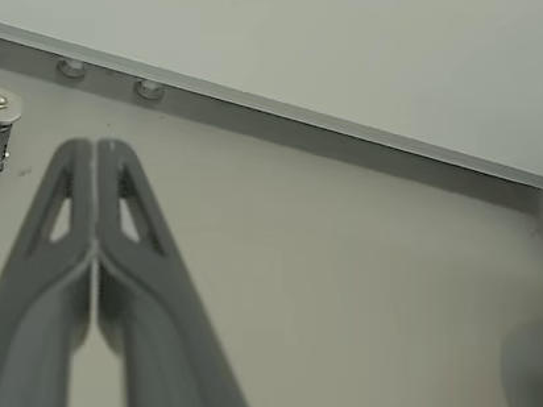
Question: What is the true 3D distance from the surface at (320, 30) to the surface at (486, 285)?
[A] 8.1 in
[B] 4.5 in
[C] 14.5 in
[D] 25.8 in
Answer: C

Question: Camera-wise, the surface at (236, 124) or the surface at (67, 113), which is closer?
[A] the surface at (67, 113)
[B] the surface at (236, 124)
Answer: A

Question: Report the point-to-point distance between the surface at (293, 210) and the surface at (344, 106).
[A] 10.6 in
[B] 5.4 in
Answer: B

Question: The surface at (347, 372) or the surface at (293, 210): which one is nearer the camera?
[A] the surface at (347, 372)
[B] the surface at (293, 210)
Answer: A

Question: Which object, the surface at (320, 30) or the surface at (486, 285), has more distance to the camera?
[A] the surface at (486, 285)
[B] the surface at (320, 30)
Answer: A

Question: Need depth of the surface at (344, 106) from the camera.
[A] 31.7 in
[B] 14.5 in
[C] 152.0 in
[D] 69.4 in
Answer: A

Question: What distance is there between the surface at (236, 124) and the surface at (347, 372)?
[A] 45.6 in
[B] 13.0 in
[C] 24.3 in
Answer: B

